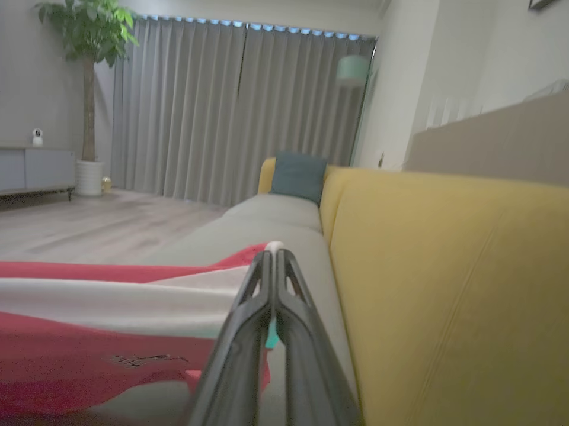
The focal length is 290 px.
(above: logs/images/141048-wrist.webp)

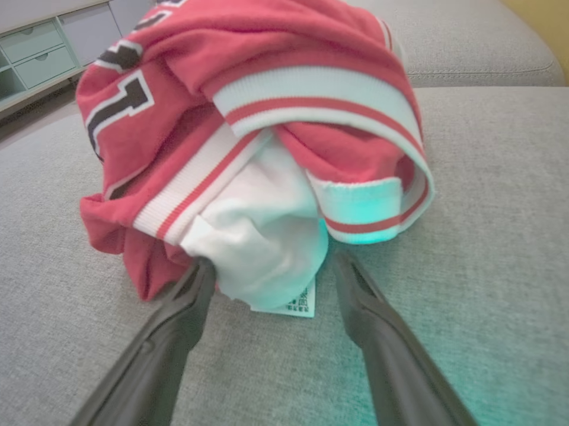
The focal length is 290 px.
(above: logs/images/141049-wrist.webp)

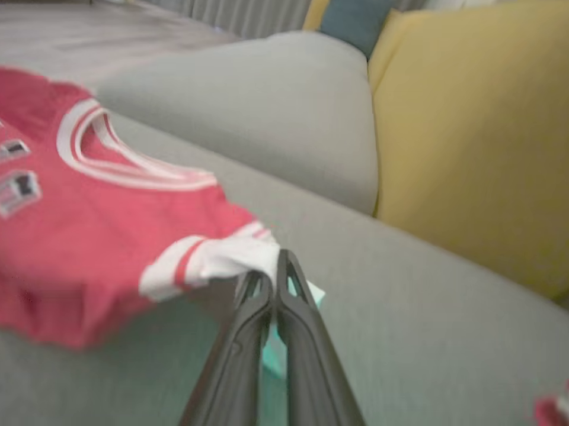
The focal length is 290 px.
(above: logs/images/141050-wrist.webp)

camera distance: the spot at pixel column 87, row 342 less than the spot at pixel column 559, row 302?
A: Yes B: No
A
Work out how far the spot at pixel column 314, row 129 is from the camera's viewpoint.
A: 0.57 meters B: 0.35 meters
A
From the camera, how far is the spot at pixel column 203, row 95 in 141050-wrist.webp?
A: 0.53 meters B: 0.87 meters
A
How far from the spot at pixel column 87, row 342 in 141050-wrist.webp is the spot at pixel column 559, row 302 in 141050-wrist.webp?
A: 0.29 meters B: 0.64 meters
B
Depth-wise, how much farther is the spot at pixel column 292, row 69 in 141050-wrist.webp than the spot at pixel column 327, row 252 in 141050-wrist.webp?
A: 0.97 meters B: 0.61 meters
B
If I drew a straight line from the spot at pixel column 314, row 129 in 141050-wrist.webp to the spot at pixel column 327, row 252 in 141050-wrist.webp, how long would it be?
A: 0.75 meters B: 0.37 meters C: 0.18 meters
B
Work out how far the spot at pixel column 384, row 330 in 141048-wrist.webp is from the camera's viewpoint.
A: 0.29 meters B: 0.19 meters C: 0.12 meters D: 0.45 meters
D
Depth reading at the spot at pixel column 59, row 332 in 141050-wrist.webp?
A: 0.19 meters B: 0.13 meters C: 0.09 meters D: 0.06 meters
B
